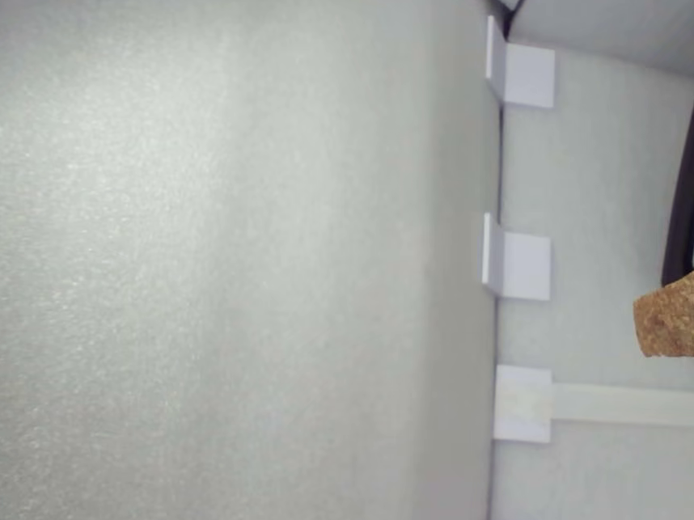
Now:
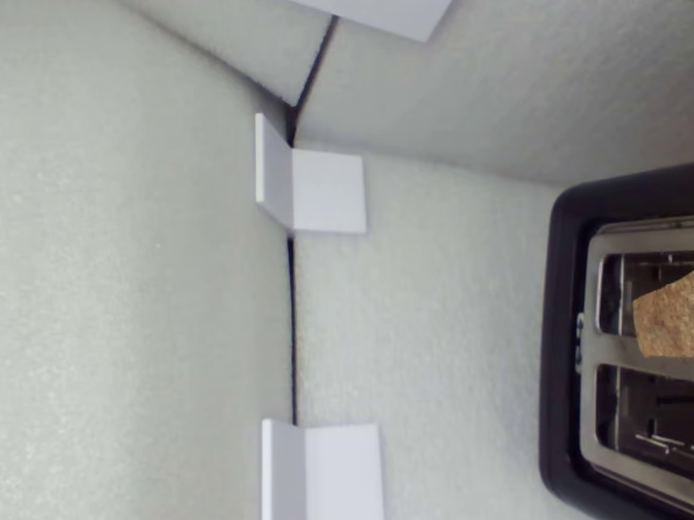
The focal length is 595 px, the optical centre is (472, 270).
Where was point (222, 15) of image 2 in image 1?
out of view
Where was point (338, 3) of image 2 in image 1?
out of view
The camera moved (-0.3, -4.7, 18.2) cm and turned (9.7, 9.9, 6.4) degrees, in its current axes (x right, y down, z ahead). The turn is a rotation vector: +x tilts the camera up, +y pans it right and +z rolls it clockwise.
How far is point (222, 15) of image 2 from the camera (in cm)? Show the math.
In image 1: out of view, so can't triangulate
Depth by eye: about 40.5 cm
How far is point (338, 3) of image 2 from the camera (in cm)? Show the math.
In image 1: out of view, so can't triangulate
Depth by eye: about 39.7 cm
